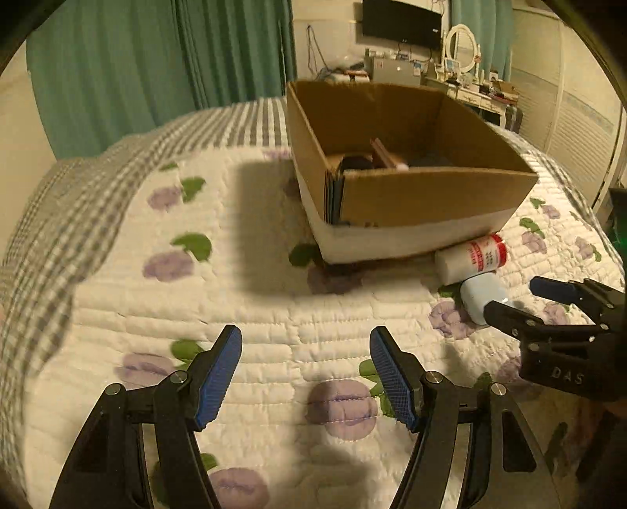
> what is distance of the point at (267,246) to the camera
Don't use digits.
Twenty-one centimetres.
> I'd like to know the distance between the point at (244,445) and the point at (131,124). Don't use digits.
One hundred forty-five centimetres.
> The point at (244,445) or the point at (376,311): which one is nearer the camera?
The point at (244,445).
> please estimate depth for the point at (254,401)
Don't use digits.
Thirteen centimetres.
